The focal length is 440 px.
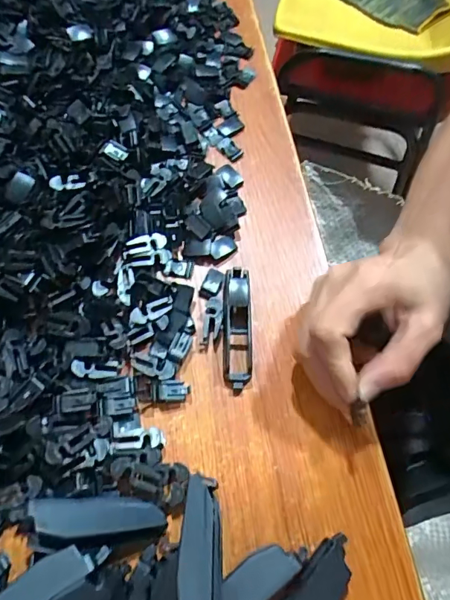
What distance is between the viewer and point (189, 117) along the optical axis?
0.337 meters

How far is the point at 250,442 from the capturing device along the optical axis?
0.858 feet

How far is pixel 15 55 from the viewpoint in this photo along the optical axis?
1.019 ft

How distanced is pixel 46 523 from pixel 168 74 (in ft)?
1.055

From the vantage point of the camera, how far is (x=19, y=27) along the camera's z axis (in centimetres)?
31.8

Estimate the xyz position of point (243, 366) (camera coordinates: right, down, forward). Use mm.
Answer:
(11, 41, 277)

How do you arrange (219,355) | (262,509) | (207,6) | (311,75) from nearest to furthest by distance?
(262,509) → (219,355) → (207,6) → (311,75)

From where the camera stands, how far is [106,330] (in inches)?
10.28

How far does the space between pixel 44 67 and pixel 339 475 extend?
0.341 metres

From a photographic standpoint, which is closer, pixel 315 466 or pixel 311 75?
pixel 315 466

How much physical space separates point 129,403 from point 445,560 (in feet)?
0.915

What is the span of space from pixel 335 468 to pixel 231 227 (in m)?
0.163

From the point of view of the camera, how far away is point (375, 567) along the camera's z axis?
24.2 centimetres

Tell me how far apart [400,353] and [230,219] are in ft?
0.460

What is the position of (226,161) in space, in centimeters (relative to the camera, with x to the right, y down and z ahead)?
(0.1, -10.5, 32.9)

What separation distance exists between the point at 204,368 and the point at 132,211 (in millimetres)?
115

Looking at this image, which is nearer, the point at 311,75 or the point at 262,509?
the point at 262,509

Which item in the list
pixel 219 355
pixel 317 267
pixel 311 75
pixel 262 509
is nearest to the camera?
pixel 262 509

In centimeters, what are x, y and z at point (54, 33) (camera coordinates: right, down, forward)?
(-13.1, -20.5, 32.3)

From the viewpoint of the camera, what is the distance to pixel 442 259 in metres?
0.263

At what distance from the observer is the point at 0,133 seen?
29.2 centimetres

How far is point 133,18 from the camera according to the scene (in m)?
0.350

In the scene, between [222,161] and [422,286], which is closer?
[422,286]
